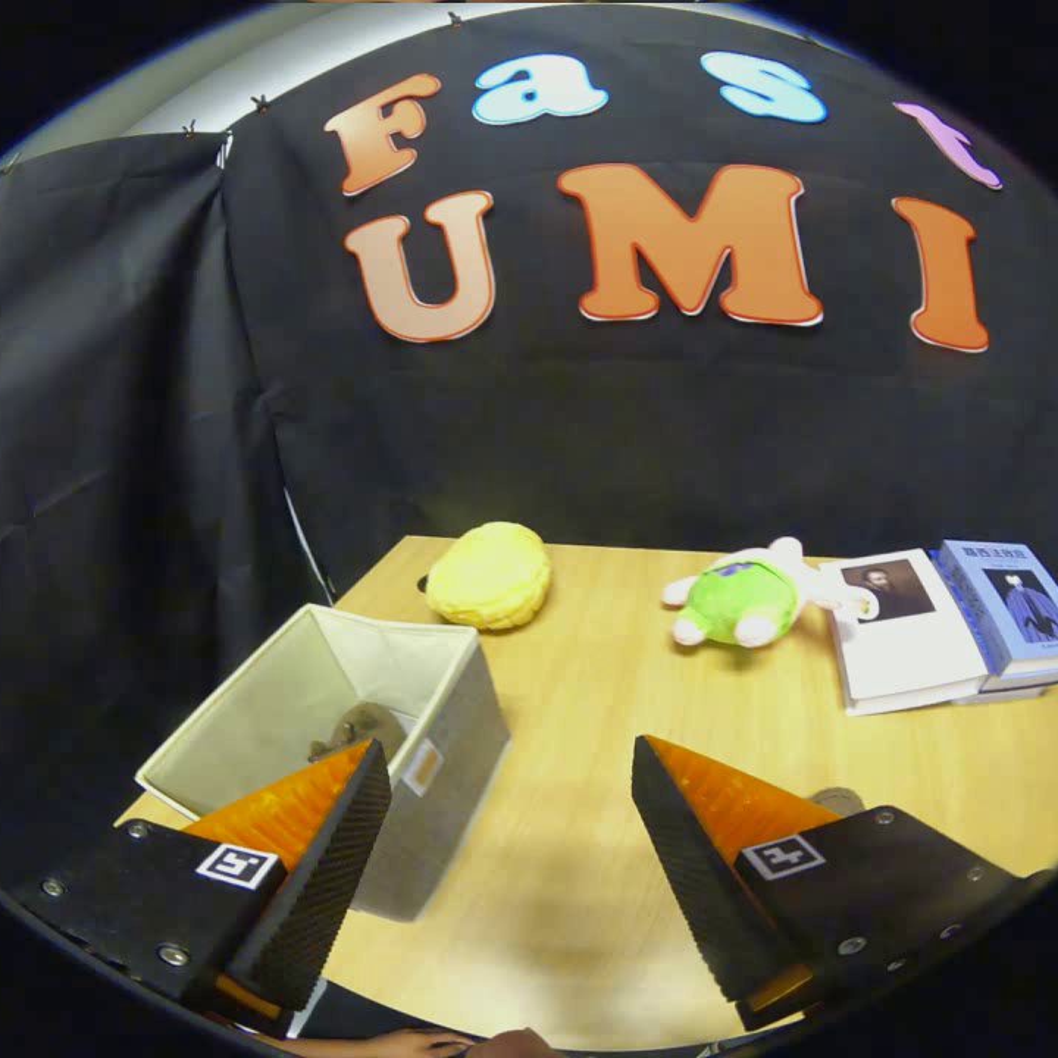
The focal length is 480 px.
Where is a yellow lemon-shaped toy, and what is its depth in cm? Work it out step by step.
Pixel: (485, 589)
Edges: (428, 576), (548, 576)
Apparent span = 548 - 428 = 120 px
Actual span ≈ 15.0 cm
Distance from the camera = focal length · actual span / apparent span = 480 · 15.0 / 120 = 60.0 cm
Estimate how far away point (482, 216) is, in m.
0.580
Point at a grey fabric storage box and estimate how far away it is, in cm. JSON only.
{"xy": [341, 659], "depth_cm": 46.9}
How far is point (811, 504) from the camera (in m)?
0.644
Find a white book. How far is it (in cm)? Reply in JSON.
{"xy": [910, 651], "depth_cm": 35.9}
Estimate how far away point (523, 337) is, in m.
0.687
